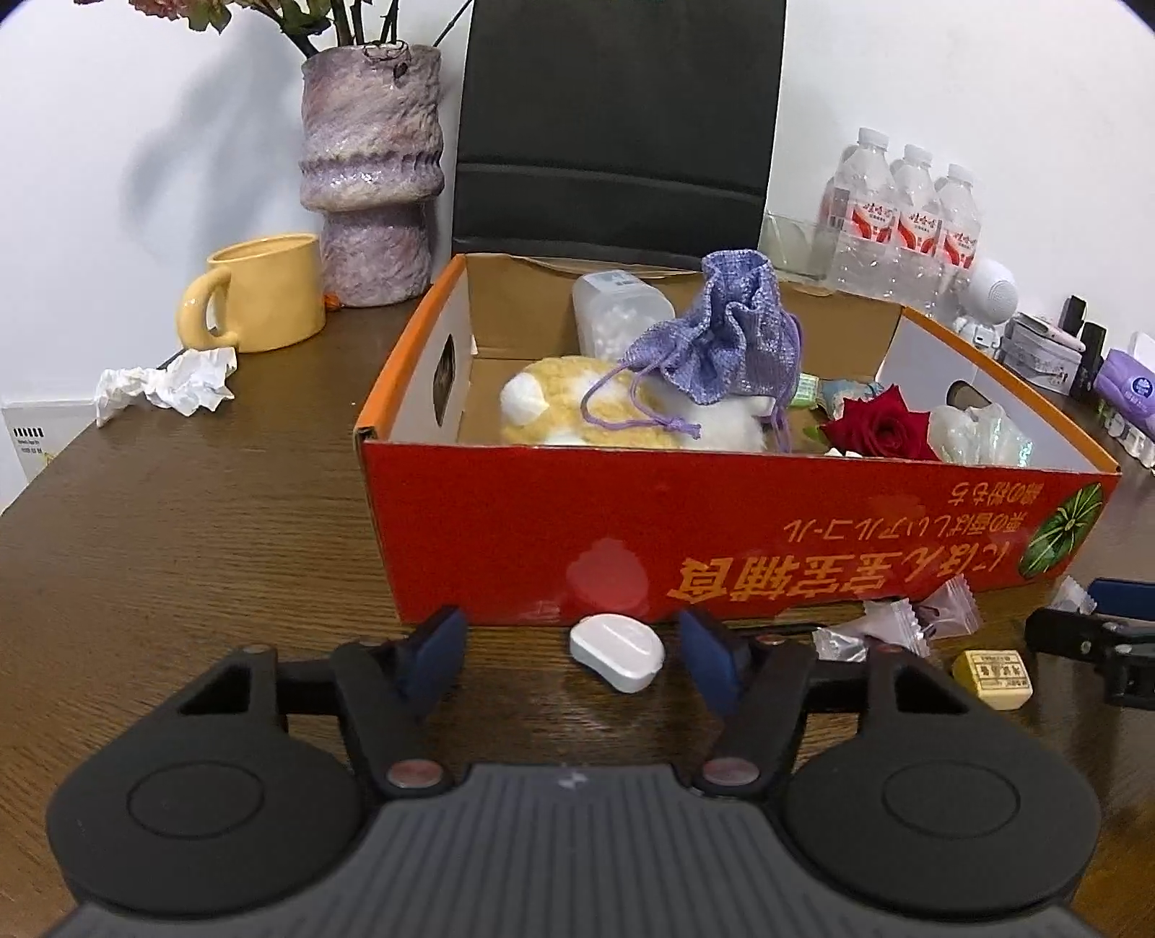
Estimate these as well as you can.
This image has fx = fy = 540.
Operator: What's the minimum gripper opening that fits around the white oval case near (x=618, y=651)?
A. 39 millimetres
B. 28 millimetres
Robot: B
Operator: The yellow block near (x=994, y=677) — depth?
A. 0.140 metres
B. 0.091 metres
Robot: A
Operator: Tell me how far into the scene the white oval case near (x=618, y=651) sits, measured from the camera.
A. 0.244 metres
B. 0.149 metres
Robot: B
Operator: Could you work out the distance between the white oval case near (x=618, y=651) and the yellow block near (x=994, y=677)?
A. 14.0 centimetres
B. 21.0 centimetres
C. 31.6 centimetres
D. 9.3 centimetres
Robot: A
